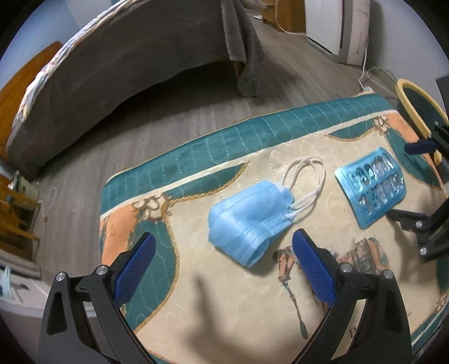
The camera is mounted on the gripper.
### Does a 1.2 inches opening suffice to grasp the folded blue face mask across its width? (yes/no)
no

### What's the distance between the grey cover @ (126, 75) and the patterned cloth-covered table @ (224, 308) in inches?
28.3 inches

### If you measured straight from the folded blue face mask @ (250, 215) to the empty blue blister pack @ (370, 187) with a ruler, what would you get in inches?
5.3 inches

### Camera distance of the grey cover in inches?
18.5 inches

